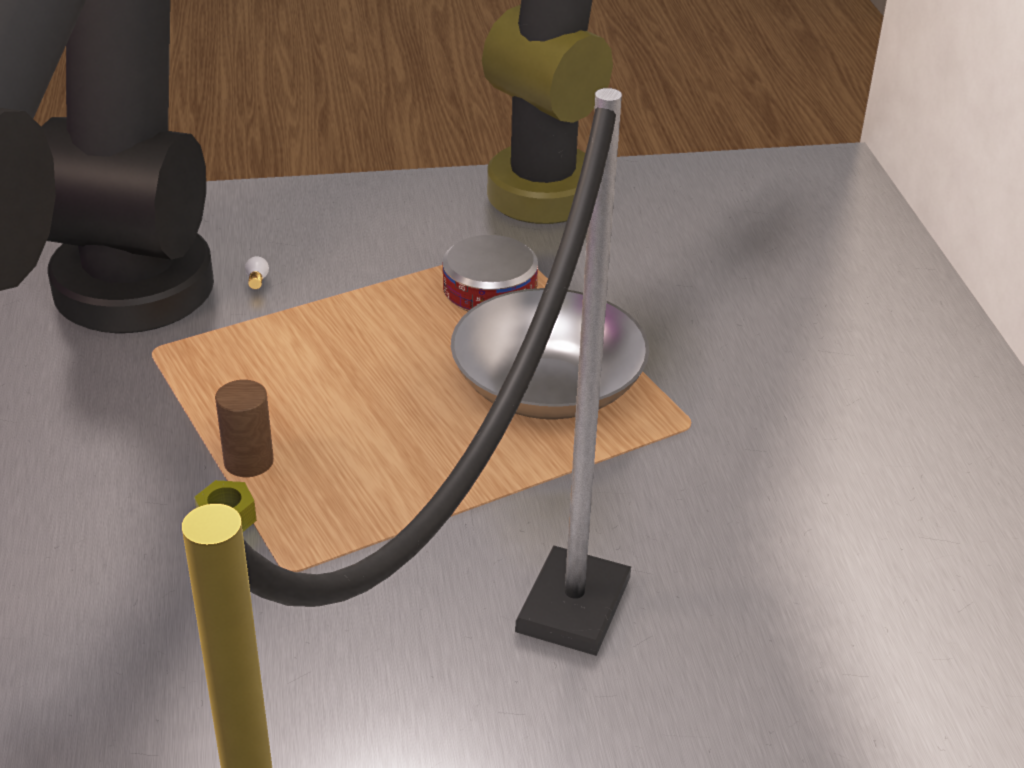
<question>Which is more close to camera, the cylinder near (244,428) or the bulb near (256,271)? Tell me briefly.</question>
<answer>The cylinder.</answer>
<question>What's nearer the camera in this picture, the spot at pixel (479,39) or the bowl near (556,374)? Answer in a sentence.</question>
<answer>The bowl near (556,374) is closer.</answer>
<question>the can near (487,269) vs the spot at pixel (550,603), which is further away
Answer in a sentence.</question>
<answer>The can near (487,269) is more distant.</answer>
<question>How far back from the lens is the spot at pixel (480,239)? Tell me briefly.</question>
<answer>4 ft or so.</answer>
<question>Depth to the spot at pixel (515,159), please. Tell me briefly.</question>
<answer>Somewhere near 5 ft.</answer>
